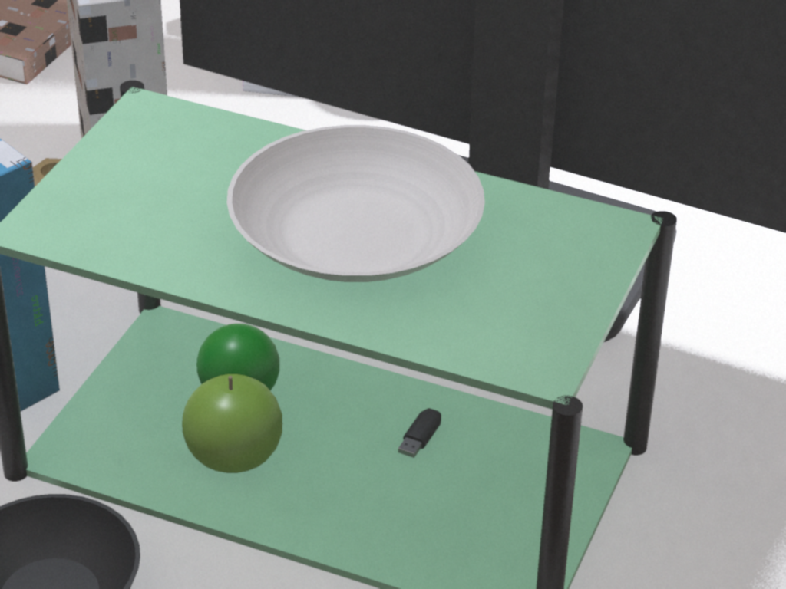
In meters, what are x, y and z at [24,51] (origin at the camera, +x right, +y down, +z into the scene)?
(-0.314, -0.208, 1.652)

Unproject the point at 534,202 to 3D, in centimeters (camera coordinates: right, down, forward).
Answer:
(8.8, -5.8, 120.5)

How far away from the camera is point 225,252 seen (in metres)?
1.160

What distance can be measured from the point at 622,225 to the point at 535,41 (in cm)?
19.9

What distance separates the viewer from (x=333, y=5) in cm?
142.5

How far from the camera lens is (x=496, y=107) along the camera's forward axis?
4.522 feet

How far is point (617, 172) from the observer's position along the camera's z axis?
4.584 ft

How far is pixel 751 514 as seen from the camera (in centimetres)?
126.6

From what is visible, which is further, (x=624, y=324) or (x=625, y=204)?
(x=625, y=204)

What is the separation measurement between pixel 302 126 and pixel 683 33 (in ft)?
1.345

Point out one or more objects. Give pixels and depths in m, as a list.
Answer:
- USB stick (420, 432): 1.299 m
- monitor (541, 87): 1.351 m

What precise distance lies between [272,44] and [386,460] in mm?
361

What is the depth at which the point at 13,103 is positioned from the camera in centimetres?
163.2

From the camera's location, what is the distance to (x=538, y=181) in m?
1.401

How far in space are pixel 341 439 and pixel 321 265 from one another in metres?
0.199

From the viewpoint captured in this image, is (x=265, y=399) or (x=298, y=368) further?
(x=298, y=368)

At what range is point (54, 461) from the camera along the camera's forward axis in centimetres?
128.6

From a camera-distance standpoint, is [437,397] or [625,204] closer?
[437,397]
